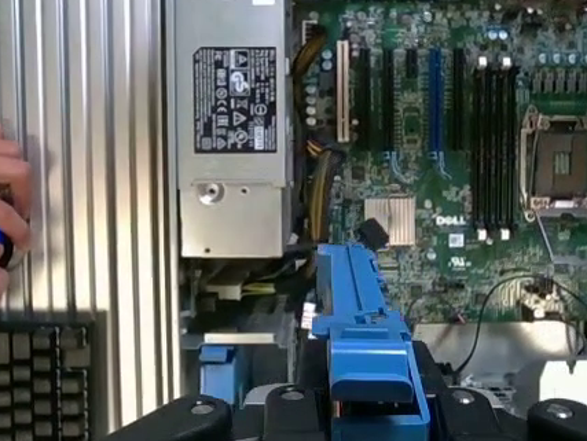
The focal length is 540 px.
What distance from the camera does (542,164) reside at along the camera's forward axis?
47.0cm

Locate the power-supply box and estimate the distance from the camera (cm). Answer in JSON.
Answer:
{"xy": [234, 187], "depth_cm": 33.5}

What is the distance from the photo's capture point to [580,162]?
469 mm

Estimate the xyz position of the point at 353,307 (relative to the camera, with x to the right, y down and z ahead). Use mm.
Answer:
(18, 25, 156)

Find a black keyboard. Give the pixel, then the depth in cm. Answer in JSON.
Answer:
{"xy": [21, 386], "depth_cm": 48.7}

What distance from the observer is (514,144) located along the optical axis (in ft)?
1.535

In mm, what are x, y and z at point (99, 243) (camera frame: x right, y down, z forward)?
(-179, 21, 511)

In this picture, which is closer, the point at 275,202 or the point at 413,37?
the point at 275,202

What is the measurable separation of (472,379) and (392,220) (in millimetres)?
170

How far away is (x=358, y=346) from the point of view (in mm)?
121

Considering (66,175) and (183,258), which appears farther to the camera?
(66,175)

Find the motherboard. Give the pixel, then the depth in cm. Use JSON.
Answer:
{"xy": [432, 146], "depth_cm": 46.4}

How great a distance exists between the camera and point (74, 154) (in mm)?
505

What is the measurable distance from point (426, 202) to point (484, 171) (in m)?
0.059

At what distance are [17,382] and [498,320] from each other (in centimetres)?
43.2

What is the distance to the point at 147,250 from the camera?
20.01 inches

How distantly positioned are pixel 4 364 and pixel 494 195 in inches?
18.03

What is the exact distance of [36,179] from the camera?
50.8 cm

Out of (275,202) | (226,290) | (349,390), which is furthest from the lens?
(226,290)

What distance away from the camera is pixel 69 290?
515 millimetres
